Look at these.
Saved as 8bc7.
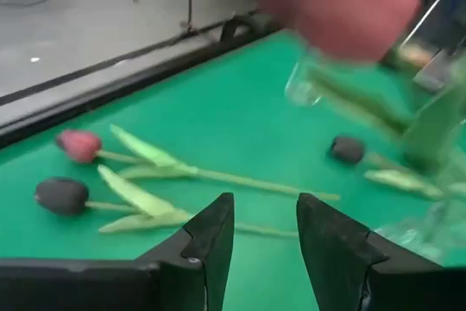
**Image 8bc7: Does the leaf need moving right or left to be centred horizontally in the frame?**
right

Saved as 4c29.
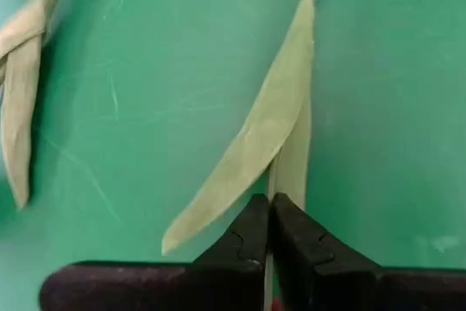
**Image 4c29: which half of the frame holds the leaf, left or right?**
left

